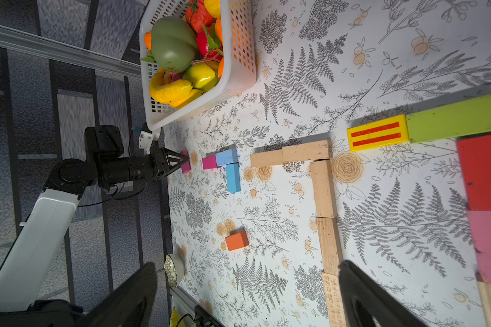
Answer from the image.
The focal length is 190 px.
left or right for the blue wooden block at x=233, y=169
Left!
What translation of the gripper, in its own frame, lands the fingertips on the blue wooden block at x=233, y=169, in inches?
It's 1 in left, 4 in down and 12 in forward in the gripper's frame.
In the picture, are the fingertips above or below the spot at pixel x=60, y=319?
The fingertips appear above the spot at pixel x=60, y=319 in the picture.
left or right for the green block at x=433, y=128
Right!
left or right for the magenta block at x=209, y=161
Left!
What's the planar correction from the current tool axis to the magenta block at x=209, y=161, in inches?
To center the magenta block at x=209, y=161 on the tool axis, the gripper moves 4 in left and 4 in down.
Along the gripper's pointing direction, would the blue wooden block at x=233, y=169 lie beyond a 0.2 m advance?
yep
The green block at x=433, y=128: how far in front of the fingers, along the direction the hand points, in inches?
Something like 5 in.
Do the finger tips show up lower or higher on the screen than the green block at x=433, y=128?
In the image, the finger tips appear lower than the green block at x=433, y=128.
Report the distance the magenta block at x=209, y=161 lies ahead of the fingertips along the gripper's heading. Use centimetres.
35 cm more.
